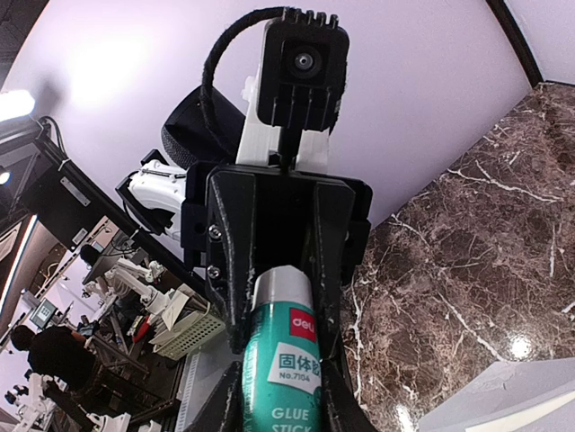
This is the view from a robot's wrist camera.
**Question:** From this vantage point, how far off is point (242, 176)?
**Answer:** Somewhere near 0.140 m.

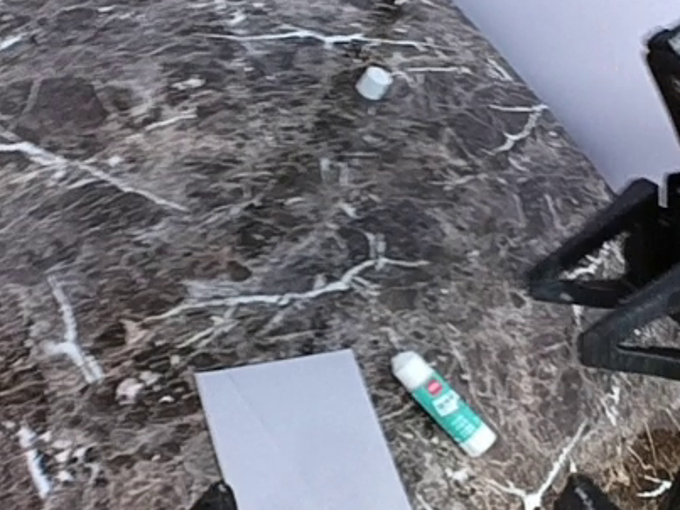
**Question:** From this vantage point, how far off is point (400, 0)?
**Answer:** Somewhere near 0.673 m.

